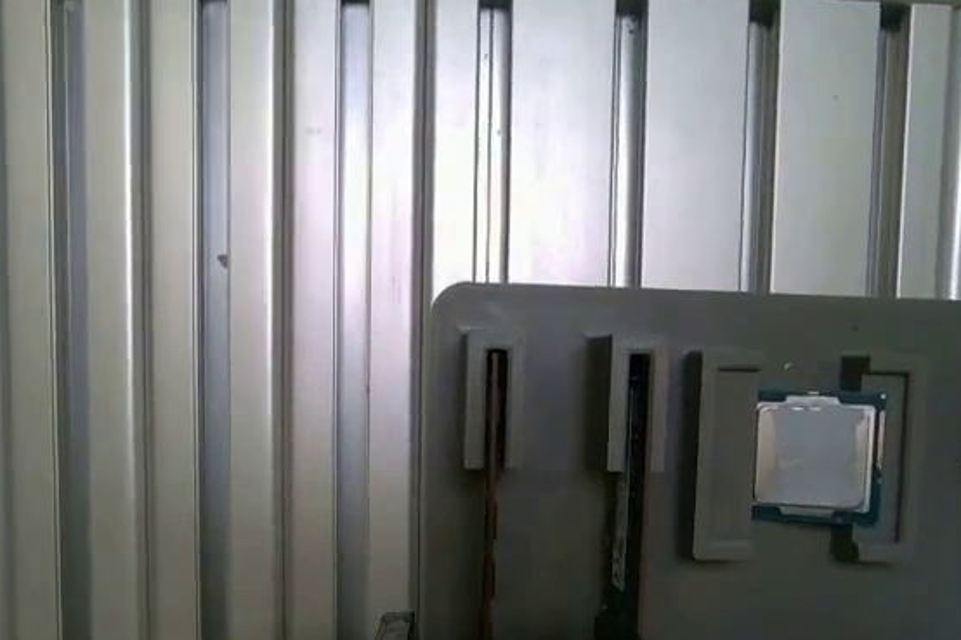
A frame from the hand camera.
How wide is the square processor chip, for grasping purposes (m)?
0.033 m

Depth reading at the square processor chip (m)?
0.189 m

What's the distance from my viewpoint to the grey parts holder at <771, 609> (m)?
0.201 m

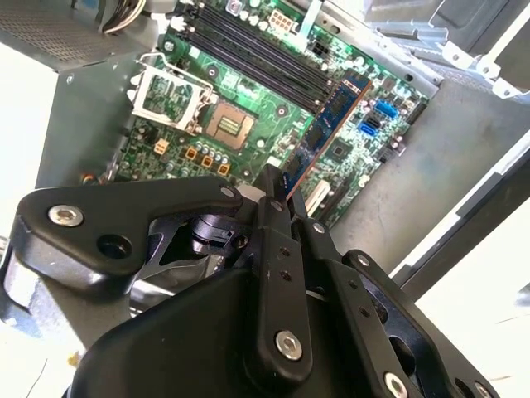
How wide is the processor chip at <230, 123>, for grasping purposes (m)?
0.039 m

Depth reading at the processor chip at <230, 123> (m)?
0.329 m

